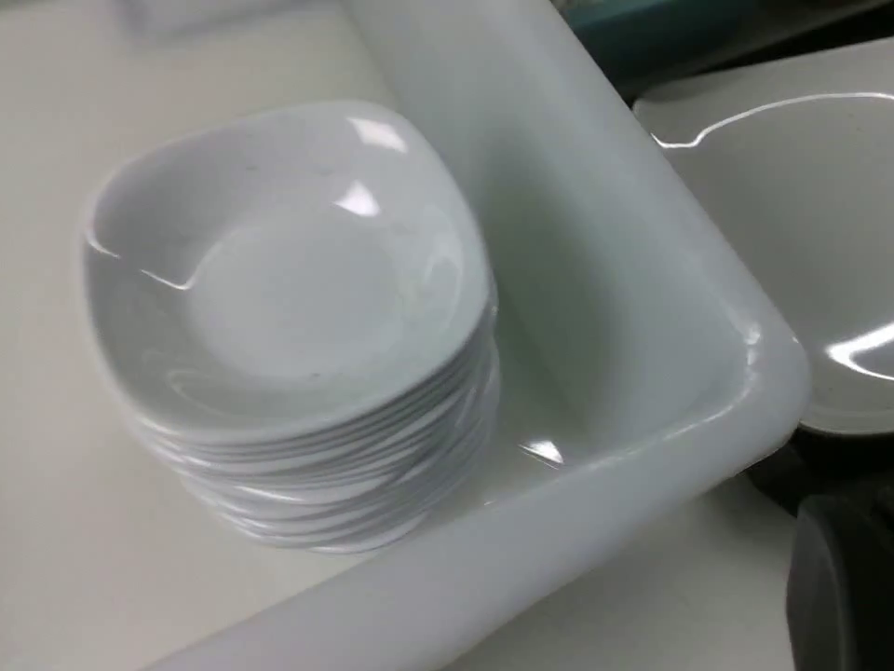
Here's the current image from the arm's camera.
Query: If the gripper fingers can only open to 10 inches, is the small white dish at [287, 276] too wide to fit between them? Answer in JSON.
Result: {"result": false}
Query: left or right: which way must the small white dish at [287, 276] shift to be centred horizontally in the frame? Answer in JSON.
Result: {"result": "right"}
